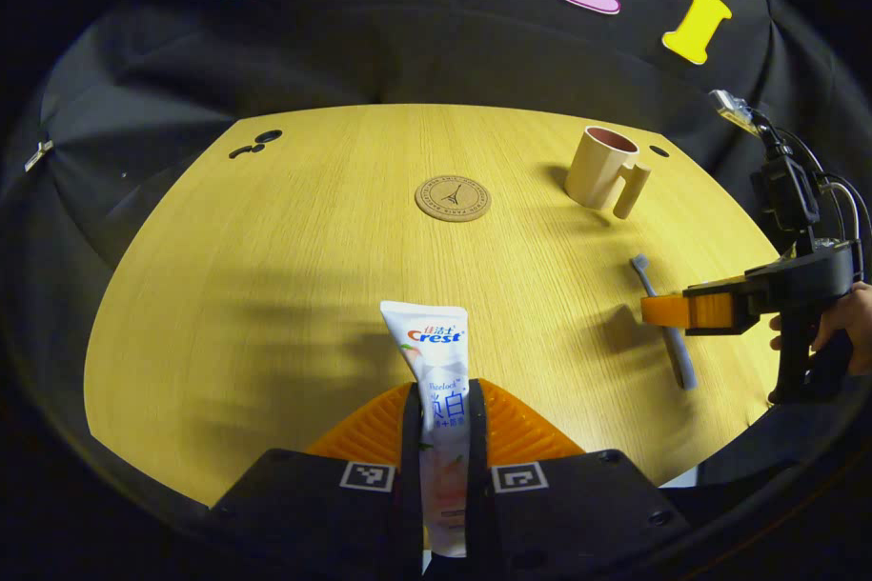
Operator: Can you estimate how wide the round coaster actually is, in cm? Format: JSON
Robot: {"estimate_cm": 9.2}
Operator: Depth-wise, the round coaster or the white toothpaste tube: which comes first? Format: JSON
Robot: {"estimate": "white toothpaste tube"}
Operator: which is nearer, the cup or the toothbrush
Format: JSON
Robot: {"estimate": "toothbrush"}
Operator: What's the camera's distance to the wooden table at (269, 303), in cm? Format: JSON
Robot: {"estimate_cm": 24.6}
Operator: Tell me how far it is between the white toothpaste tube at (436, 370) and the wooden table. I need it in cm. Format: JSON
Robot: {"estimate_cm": 20.0}
